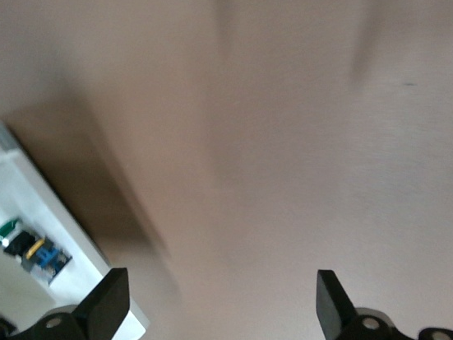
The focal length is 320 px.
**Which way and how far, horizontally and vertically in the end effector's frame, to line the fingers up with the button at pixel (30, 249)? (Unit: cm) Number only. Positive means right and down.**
-26.5, 6.7

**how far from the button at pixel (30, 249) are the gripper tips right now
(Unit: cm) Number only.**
36.3

